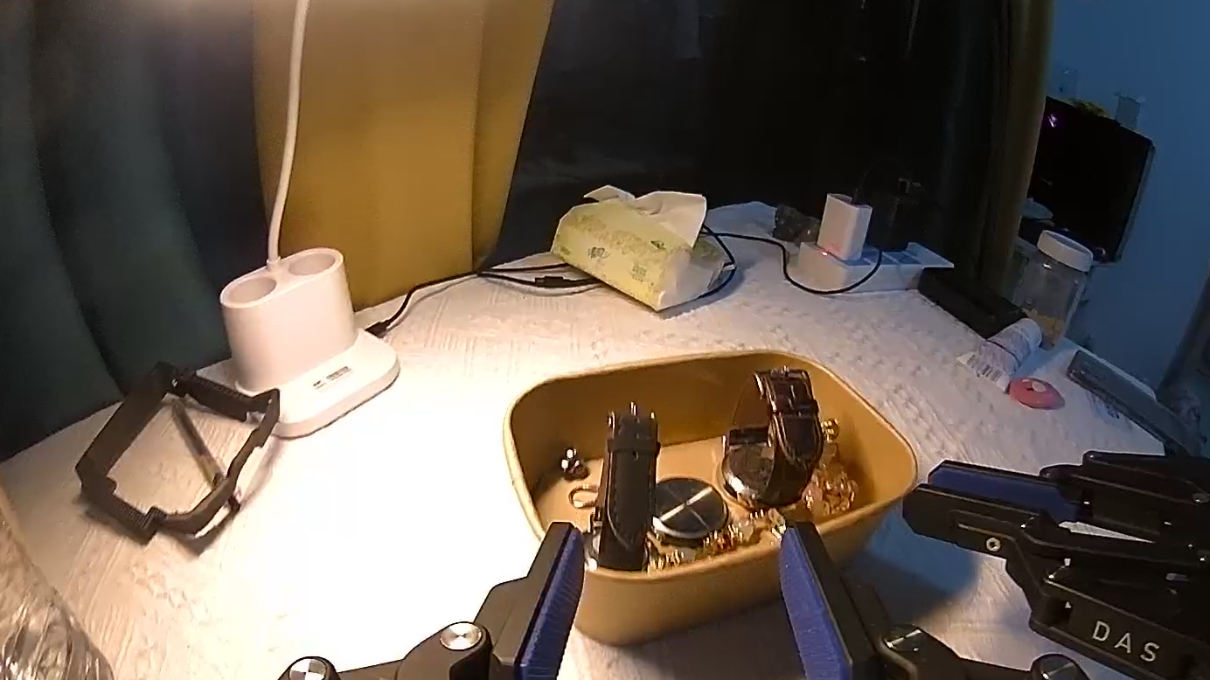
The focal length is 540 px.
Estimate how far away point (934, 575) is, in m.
0.23
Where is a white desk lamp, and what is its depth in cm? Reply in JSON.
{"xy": [267, 312], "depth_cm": 24.1}
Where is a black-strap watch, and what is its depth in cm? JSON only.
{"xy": [773, 447], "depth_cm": 22.1}
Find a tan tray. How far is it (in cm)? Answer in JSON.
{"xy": [690, 395], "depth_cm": 27.2}
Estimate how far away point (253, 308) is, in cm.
23.2
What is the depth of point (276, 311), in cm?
24.6
